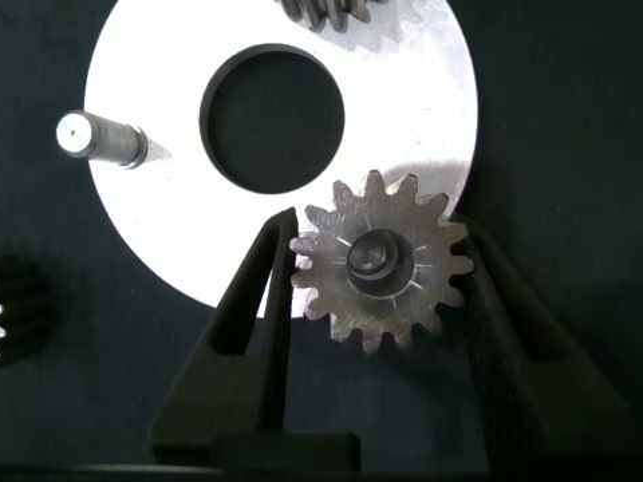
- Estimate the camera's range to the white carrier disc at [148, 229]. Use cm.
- The depth is 15.7 centimeters.
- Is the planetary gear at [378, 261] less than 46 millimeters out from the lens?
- no
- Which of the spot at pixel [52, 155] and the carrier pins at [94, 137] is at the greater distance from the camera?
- Farther: the spot at pixel [52, 155]
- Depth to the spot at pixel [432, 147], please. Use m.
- It's 0.141 meters away.
